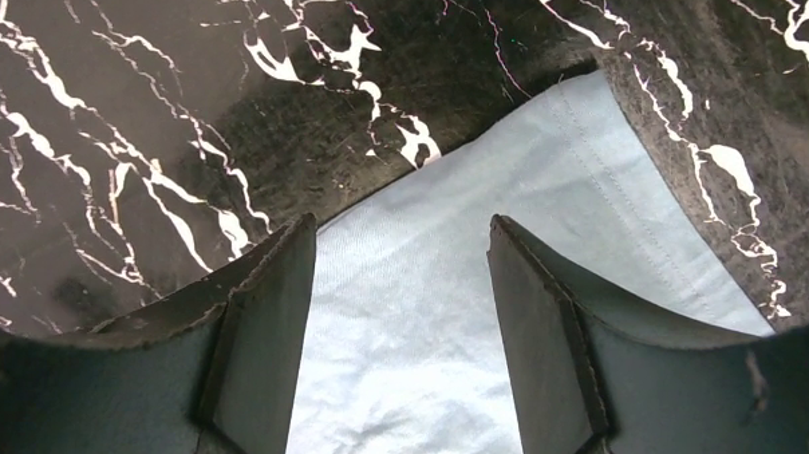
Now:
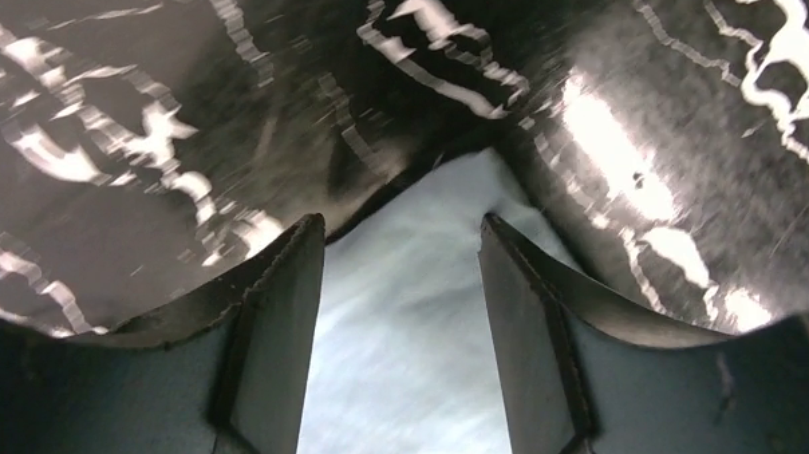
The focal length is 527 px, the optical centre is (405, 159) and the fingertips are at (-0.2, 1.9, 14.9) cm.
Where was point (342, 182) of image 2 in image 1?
[484, 94]
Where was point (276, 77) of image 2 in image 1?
[452, 10]
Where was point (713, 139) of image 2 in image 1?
[761, 75]
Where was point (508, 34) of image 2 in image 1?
out of view
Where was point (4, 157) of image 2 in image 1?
[238, 59]
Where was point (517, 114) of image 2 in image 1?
[623, 47]
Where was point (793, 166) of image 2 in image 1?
out of view
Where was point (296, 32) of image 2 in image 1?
out of view
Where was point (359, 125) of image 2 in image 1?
[505, 50]
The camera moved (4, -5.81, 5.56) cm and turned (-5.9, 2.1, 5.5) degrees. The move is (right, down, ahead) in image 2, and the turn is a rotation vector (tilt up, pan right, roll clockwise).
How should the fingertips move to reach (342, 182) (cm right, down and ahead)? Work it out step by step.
Same point in image 1: (484, 94)
Lens distortion: small
Corrected for the turn = (484, 94) rotated by (5.9, -2.1, -5.5) degrees = (456, 32)
Shift in y = 32 − 182 = -150 px
Pixels from centre = 32 − 159 = -127 px
Depth = (focal length × move down − pixels from centre × move ahead) / shift = (527 × (-5.81) − (-127) × 5.56) / (-150) = (-3061.87 − (-706.12)) / (-150) = -2355.75 / (-150) = 15.7 cm
Right of the camera = (x − centre x) × depth / focal length = (342 − 405) × 15.7 / 527 = -1.9 cm
Down from the camera = (y − centre y) × depth / focal length = (182 − 159) × 15.7 / 527 = 0.7 cm
From the fingertips = (right, down, depth) − fingertips = (-1.9, 0.7, 15.7) − (-0.2, 1.9, 14.9) = (-1.7, -1.2, 0.8) cm
Between the fingers? maybe
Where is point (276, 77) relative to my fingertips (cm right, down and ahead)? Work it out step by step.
Same point in image 1: (452, 10)
Lens distortion: small
Corrected for the turn = (452, 10) rotated by (5.9, -2.1, -5.5) degrees = (416, -53)
Shift in x = 416 − 276 = 140 px
Pixels from centre = 416 − 405 = 11 px
Depth = (focal length × move right − pixels from centre × move ahead) / shift = (527 × 4 − 11 × 5.56) / 140 = (2108 − 61.16) / 140 = 2046.84 / 140 = 14.6 cm
Right of the camera = (x − centre x) × depth / focal length = (276 − 405) × 14.6 / 527 = -3.6 cm
Down from the camera = (y − centre y) × depth / focal length = (77 − 159) × 14.6 / 527 = -2.3 cm
From the fingertips = (right, down, depth) − fingertips = (-3.6, -2.3, 14.6) − (-0.2, 1.9, 14.9) = (-3.4, -4.2, -0.3) cm
Between the fingers? no
